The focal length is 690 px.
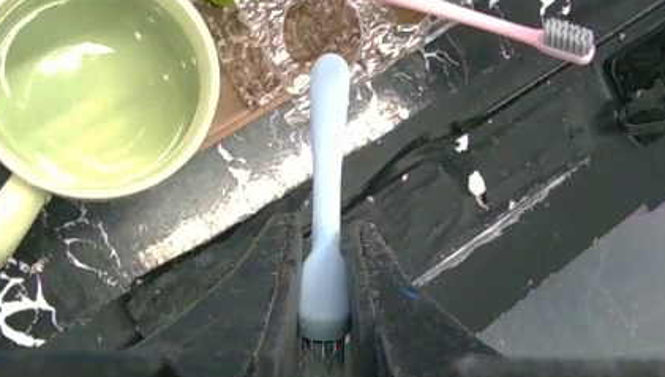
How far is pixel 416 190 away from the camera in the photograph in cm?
43.4

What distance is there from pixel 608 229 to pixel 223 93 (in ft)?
0.965

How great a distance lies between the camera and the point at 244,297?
0.326 feet

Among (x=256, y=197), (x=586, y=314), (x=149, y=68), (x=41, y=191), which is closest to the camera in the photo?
(x=41, y=191)

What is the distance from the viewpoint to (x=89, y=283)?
36.6cm

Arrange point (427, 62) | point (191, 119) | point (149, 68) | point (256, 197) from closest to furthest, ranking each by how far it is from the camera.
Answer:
point (191, 119)
point (149, 68)
point (256, 197)
point (427, 62)

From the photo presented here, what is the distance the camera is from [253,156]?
39.3 centimetres

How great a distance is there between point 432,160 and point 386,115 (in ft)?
0.145

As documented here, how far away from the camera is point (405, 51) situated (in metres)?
0.307

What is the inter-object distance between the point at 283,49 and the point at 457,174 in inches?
7.60

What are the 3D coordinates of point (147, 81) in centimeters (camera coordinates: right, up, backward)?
(-9.0, 5.3, -33.1)

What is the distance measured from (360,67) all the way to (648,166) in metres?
0.296

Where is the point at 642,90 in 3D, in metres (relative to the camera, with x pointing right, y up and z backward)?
(0.221, 0.070, -0.482)

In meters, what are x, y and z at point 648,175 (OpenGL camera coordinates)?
(0.231, 0.010, -0.496)

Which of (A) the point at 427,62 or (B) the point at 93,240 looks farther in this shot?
(A) the point at 427,62

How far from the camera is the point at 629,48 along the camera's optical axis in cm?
48.3

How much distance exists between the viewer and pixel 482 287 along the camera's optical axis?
45.1 cm

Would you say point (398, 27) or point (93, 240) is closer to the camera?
point (398, 27)

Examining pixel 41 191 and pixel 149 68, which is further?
pixel 149 68

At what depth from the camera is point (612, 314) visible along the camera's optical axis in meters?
0.492

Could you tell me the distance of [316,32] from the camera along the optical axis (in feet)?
0.959

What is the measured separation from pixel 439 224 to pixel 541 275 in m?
0.086

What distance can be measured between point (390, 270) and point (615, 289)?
1.413 feet
